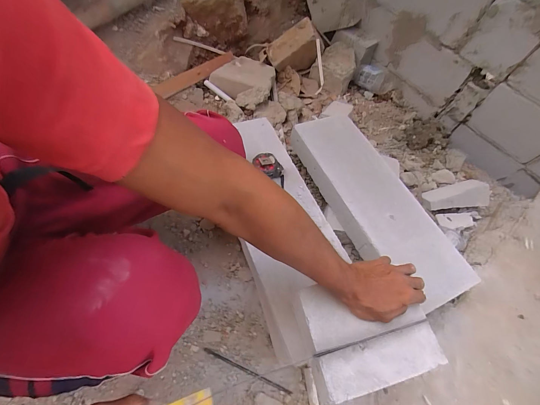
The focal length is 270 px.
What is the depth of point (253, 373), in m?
0.576
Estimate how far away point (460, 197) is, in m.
0.878
